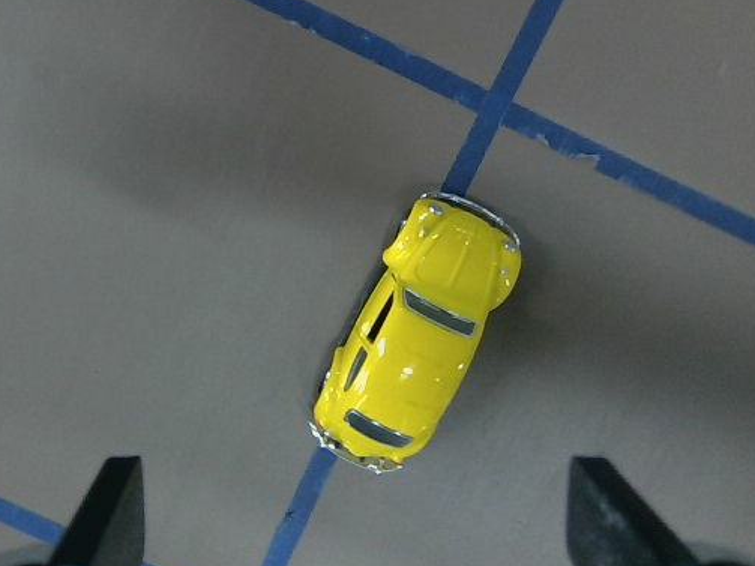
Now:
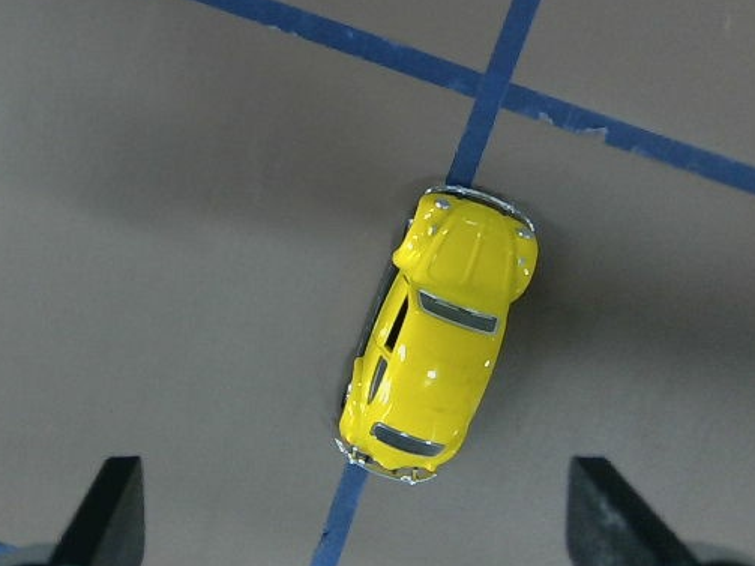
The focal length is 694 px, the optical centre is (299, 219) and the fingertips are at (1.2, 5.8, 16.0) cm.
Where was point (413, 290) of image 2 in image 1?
[399, 288]
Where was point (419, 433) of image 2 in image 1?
[390, 423]
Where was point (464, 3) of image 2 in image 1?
[477, 21]
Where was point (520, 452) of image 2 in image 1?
[483, 455]
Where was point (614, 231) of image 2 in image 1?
[595, 255]
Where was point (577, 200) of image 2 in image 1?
[563, 221]
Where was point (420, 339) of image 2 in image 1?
[401, 334]
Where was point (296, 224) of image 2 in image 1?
[294, 213]
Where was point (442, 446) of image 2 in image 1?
[410, 438]
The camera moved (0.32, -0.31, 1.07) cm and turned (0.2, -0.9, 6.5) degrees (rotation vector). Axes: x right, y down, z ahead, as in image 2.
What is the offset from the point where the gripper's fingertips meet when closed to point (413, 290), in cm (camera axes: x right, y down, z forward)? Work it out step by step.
Same point in image 1: (399, 288)
Lens distortion: small
With the camera's turn undone = (399, 288) rotated by (-0.2, 0.9, -6.5) degrees = (417, 278)
Parallax in y = 278 - 290 = -12 px
Pixels from centre = 278 - 219 = 59 px
Depth = (focal length * move down - pixels from centre * move ahead) / parallax = (694 * (-0.31) - 59 * 1.07) / (-12) = (-215.14 - 63.13) / (-12) = -278.27 / (-12) = 23.2 cm
Right of the camera = (x - centre x) * depth / focal length = (413 - 299) * 23.2 / 694 = 3.8 cm
Down from the camera = (y - centre y) * depth / focal length = (290 - 219) * 23.2 / 694 = 2.4 cm
Offset = (right, down, depth) - fingertips = (3.8, 2.4, 23.2) - (1.2, 5.8, 16.0) = (2.6, -3.4, 7.2) cm
Between the fingers? no
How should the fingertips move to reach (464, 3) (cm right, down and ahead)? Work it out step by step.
Same point in image 1: (477, 21)
Lens distortion: small
With the camera's turn undone = (477, 21) rotated by (-0.2, 0.9, -6.5) degrees = (465, 3)
Parallax in x = 465 - 464 = 1 px, too small to triangulate
Depth by eye ≈ 25.2 cm
Right of the camera = (x - centre x) * depth / focal length = (464 - 299) * 25.2 / 694 = 6.0 cm
Down from the camera = (y - centre y) * depth / focal length = (3 - 219) * 25.2 / 694 = -7.8 cm
Offset = (right, down, depth) - fingertips = (6.0, -7.8, 25.2) - (1.2, 5.8, 16.0) = (4.8, -13.6, 9.2) cm
Between the fingers? no
